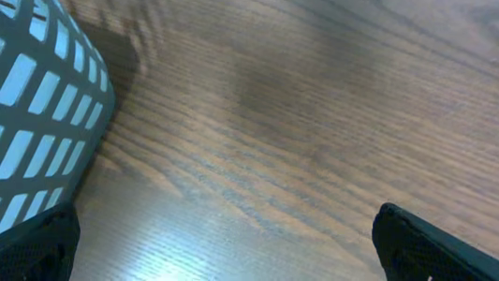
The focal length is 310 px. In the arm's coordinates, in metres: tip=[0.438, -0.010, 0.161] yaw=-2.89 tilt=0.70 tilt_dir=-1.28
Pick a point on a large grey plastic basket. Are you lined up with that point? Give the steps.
Large grey plastic basket: at (20, 97)
Going straight down, the gripper lands at: (228, 201)
Gap right in the image ≈ -0.097 m
Gap up in the image ≈ 0.051 m
Image right, in the arm's axes = (cos(yaw), sin(yaw)) = (cos(-2.89), sin(-2.89)) = (-0.969, -0.249)
Image up, in the arm's axes = (-sin(yaw), cos(yaw)) = (0.249, -0.969)
Move = gap right × image right + gap up × image up = -0.097 × (-0.969, -0.249) + 0.051 × (0.249, -0.969) = (0.107, -0.025) m
Target = tip + move = (0.438, -0.010) + (0.107, -0.025) = (0.545, -0.035) m
Distance to move = √(0.107² + (-0.025)²) = 0.110 m
Lined up (within 0.02 m)? 0.110 ≥ 0.02, so no
